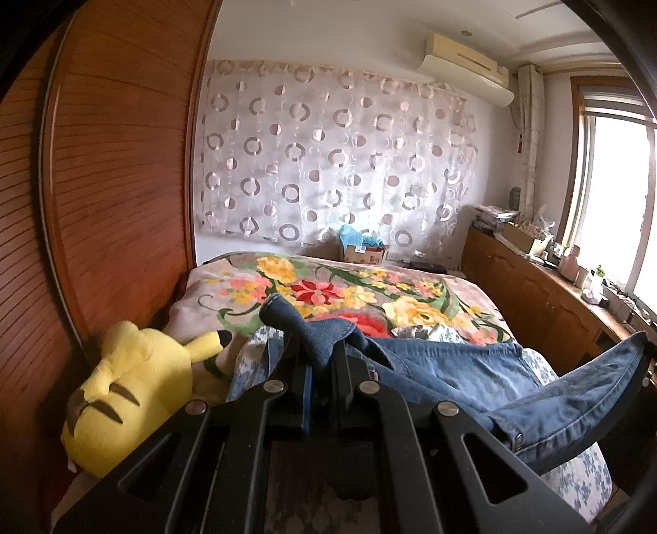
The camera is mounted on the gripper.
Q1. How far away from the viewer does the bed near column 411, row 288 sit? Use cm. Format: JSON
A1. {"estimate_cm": 126}

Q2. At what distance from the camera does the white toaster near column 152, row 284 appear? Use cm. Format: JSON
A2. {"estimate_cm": null}

